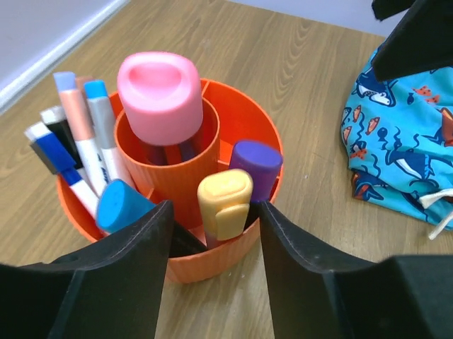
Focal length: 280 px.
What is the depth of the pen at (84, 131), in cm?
16.8
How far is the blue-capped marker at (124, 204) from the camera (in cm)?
13.2
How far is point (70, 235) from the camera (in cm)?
24.9
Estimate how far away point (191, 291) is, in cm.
22.8
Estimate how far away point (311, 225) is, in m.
0.26
